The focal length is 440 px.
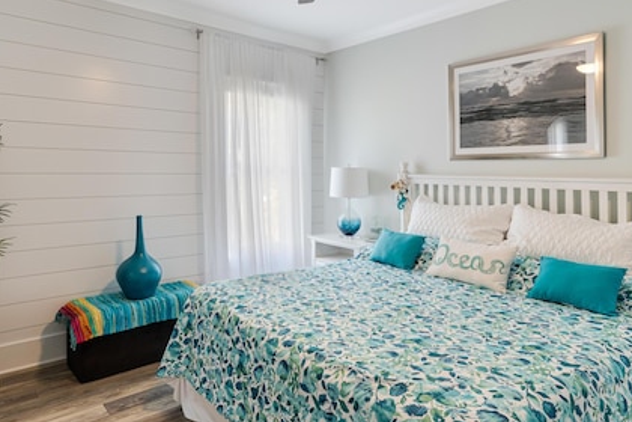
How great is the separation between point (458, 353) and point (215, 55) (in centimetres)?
311

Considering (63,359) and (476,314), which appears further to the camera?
(63,359)

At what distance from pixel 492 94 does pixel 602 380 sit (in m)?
2.25

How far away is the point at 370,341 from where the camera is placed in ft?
5.88

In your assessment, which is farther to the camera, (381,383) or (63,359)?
(63,359)

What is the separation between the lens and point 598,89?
2.72 meters

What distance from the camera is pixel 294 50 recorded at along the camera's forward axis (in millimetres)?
4322

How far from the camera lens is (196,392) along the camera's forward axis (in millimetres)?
2392

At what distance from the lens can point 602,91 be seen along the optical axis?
8.91 ft

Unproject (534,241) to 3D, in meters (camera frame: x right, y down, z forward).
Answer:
(1.34, 0.18, 2.73)

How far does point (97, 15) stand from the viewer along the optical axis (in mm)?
3149

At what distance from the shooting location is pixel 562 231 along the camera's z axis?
8.69 feet

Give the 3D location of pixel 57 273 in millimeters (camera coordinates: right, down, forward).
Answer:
(-1827, 436, 3136)

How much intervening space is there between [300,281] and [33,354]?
1985 mm

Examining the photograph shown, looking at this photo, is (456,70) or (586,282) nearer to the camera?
(586,282)

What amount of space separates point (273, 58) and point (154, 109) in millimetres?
1261

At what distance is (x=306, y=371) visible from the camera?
65.6 inches

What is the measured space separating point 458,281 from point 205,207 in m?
2.13

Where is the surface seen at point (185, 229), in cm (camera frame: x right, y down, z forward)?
(-110, 15, 373)

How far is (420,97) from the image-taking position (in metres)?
3.77

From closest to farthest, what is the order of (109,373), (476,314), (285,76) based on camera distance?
1. (476,314)
2. (109,373)
3. (285,76)

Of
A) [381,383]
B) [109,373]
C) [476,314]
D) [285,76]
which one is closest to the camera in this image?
[381,383]

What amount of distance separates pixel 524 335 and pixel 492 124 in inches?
74.2
